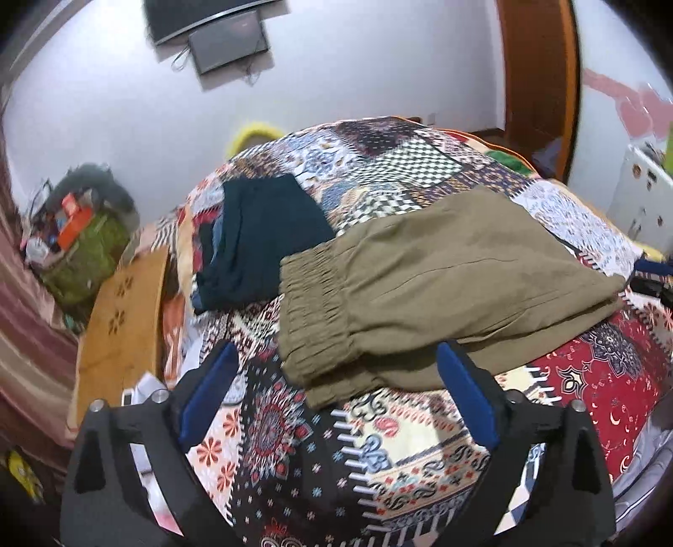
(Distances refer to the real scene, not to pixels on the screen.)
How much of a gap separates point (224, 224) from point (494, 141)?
2349 mm

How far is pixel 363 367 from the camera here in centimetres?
16.3

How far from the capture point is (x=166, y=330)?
467mm

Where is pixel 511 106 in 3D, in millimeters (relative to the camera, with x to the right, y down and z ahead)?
(1511, -1435, 1524)

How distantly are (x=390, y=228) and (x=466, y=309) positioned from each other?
13.6cm

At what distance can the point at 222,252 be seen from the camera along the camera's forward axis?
0.432 metres

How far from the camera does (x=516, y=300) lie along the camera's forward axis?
153mm

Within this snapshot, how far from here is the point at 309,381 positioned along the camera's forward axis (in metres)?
0.168

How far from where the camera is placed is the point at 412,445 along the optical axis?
0.128 metres

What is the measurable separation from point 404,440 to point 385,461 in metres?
0.018

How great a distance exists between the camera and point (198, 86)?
3.187 ft

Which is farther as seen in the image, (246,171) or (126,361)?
(246,171)

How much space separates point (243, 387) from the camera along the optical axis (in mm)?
296

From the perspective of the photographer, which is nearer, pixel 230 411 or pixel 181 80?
pixel 230 411

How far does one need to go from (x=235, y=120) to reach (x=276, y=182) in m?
1.006

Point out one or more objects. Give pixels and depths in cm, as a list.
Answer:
- bed [420,442]: 12.8 cm
- pants [428,295]: 16.1 cm

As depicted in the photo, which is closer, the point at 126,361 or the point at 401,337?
the point at 401,337

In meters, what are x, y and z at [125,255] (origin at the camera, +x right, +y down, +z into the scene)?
(-0.816, -0.060, 0.747)
